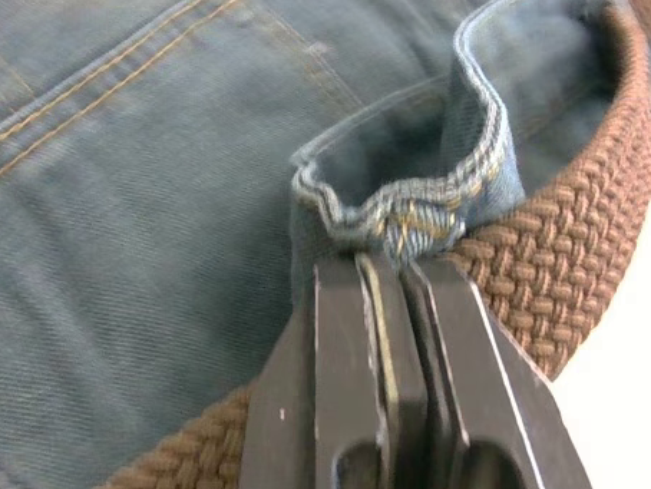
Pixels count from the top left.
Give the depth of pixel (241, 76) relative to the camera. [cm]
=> 16.7 cm
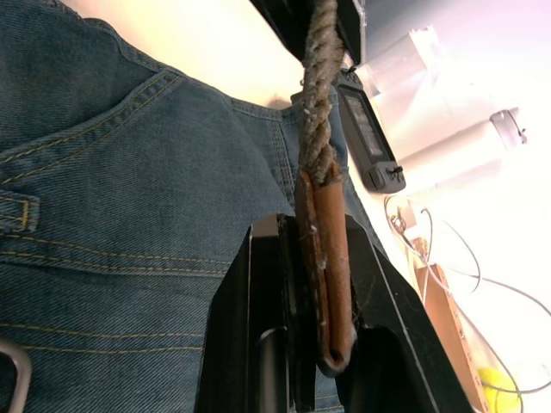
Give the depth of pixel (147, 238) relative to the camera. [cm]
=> 16.9 cm
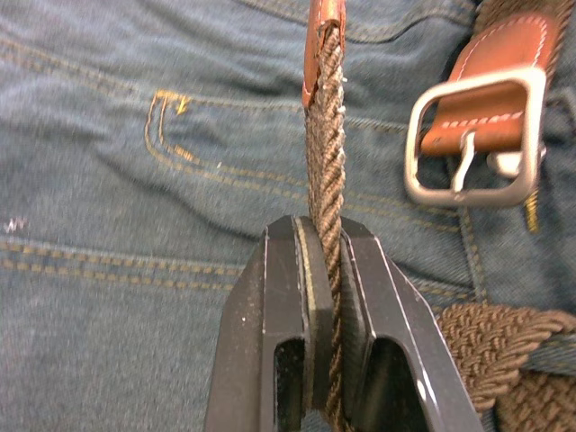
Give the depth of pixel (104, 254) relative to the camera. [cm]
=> 12.8 cm
